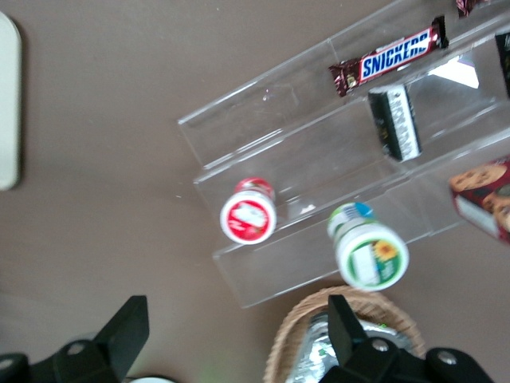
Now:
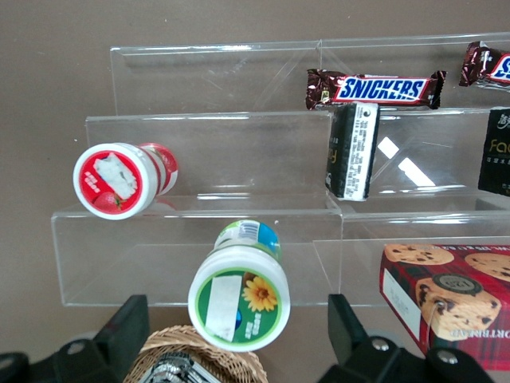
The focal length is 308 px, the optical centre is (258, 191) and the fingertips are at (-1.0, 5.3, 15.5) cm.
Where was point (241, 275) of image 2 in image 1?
[367, 245]
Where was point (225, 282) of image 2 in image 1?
[360, 252]
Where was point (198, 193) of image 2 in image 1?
[291, 198]
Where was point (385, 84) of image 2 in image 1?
[396, 50]
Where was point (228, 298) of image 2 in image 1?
[365, 261]
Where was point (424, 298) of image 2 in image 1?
[492, 209]
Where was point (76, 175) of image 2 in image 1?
[224, 225]
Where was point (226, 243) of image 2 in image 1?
[344, 228]
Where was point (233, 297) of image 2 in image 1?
[369, 258]
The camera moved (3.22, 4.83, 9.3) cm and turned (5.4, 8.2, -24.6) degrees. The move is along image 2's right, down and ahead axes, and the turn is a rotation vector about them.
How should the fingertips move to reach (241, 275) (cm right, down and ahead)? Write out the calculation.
In image 1: (367, 245)
Lens distortion: small
Corrected for the turn = (367, 245) rotated by (-5.4, -8.2, 24.6) degrees = (285, 304)
Parallax in x = 285 - 241 = 44 px
Pixels from centre = 285 - 258 = 27 px
Depth = (focal length * move right - pixels from centre * move ahead) / parallax = (308 * 3.22 - 27 * 9.3) / 44 = (991.76 - 251.1) / 44 = 740.66 / 44 = 16.8 cm
Right of the camera = (x - centre x) * depth / focal length = (241 - 258) * 16.8 / 308 = -0.9 cm
Down from the camera = (y - centre y) * depth / focal length = (275 - 191) * 16.8 / 308 = 4.6 cm
From the fingertips = (right, down, depth) - fingertips = (-0.9, 4.6, 16.8) - (-1.0, 5.3, 15.5) = (0.1, -0.7, 1.3) cm
Is that point where the fingertips would close? maybe
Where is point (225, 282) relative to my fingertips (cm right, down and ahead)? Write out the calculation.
In image 1: (360, 252)
Lens distortion: small
Corrected for the turn = (360, 252) rotated by (-5.4, -8.2, 24.6) degrees = (276, 308)
Parallax in x = 276 - 225 = 51 px
Pixels from centre = 276 - 258 = 18 px
Depth = (focal length * move right - pixels from centre * move ahead) / parallax = (308 * 3.22 - 18 * 9.3) / 51 = (991.76 - 167.4) / 51 = 824.36 / 51 = 16.2 cm
Right of the camera = (x - centre x) * depth / focal length = (225 - 258) * 16.2 / 308 = -1.7 cm
Down from the camera = (y - centre y) * depth / focal length = (282 - 191) * 16.2 / 308 = 4.8 cm
From the fingertips = (right, down, depth) - fingertips = (-1.7, 4.8, 16.2) - (-1.0, 5.3, 15.5) = (-0.7, -0.5, 0.7) cm
Is that point where the fingertips would close? maybe
